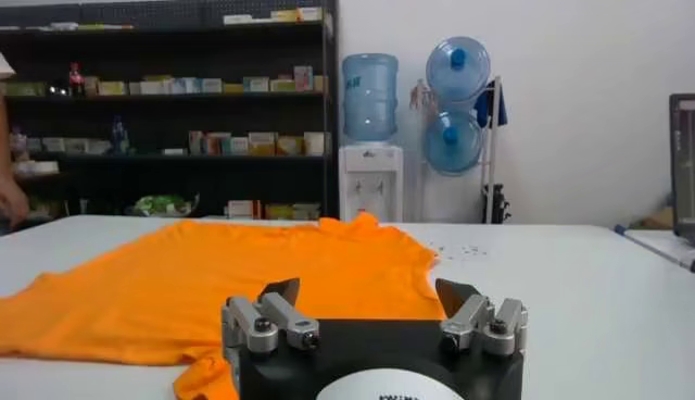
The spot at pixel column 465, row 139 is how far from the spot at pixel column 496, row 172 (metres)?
0.554 m

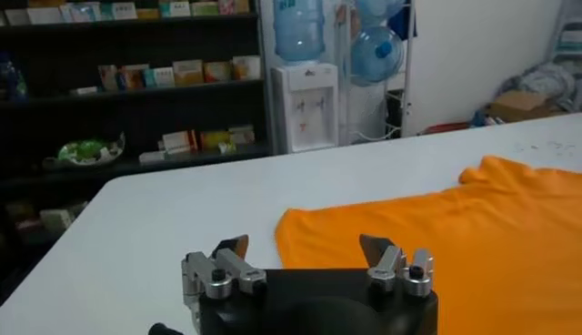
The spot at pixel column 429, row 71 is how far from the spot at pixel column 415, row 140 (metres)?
1.640 m

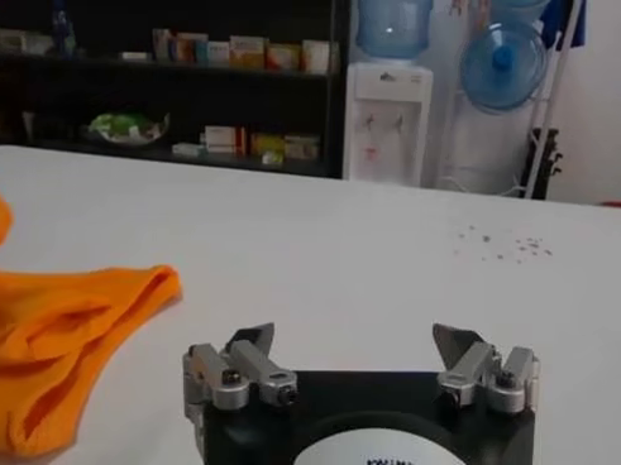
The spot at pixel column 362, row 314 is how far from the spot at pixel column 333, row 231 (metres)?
0.159 m

